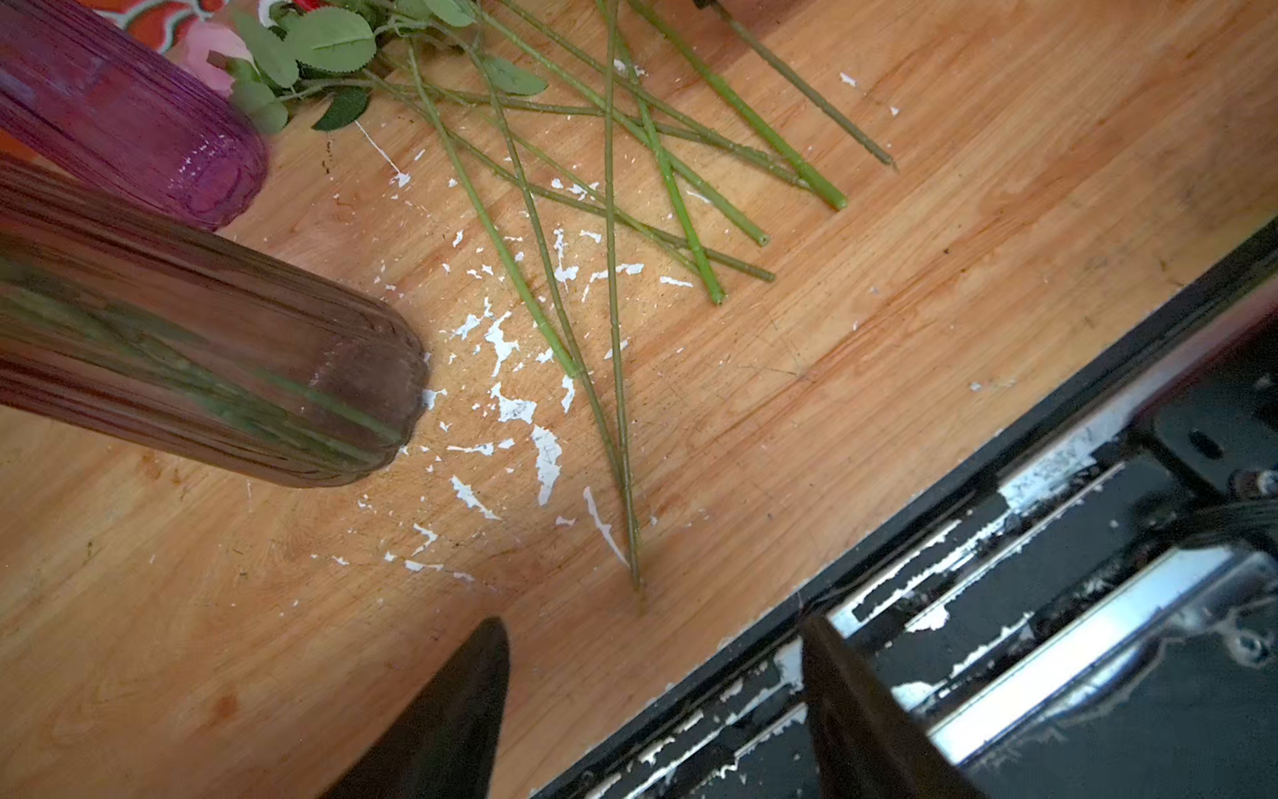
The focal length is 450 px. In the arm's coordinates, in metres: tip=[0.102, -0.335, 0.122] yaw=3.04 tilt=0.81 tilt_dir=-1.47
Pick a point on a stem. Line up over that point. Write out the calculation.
Stem: pixel (823, 187)
Where the gripper would land: (698, 593)
Offset right in the picture ≈ 0.075 m
Offset up in the picture ≈ 0.184 m
Picture right, in the arm's axes = (cos(yaw), sin(yaw)) = (cos(3.04), sin(3.04)) = (-0.995, 0.101)
Picture up, in the arm's axes = (-sin(yaw), cos(yaw)) = (-0.101, -0.995)
Move = offset right * picture right + offset up * picture up = 0.075 * (-0.995, 0.101) + 0.184 * (-0.101, -0.995) = (-0.093, -0.176) m
Goal = tip + move = (0.102, -0.335) + (-0.093, -0.176) = (0.009, -0.511) m
Distance to move = sqrt((-0.093)^2 + (-0.176)^2) = 0.199 m
Lined up before moving (within 0.02 m)? 0.199 >= 0.02, so no
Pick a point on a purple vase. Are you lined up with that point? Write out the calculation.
Purple vase: pixel (140, 114)
Where the gripper would land: (698, 593)
Offset right in the picture ≈ -0.340 m
Offset up in the picture ≈ 0.267 m
Picture right, in the arm's axes = (cos(yaw), sin(yaw)) = (cos(3.04), sin(3.04)) = (-0.995, 0.101)
Picture up, in the arm's axes = (-sin(yaw), cos(yaw)) = (-0.101, -0.995)
Move = offset right * picture right + offset up * picture up = -0.340 * (-0.995, 0.101) + 0.267 * (-0.101, -0.995) = (0.311, -0.300) m
Goal = tip + move = (0.102, -0.335) + (0.311, -0.300) = (0.413, -0.635) m
Distance to move = sqrt(0.311^2 + (-0.300)^2) = 0.432 m
Lined up (within 0.02 m)? 0.432 >= 0.02, so no
